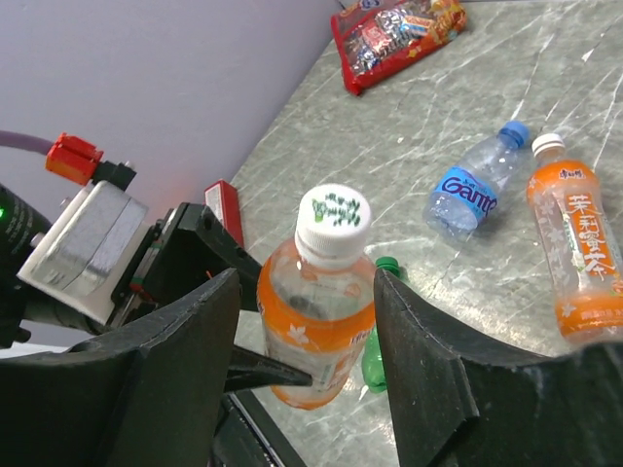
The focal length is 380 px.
Relative to the camera, where is the green bottle? Axes are x right, y up, z backward; units are millimetres. (56, -143, -394)
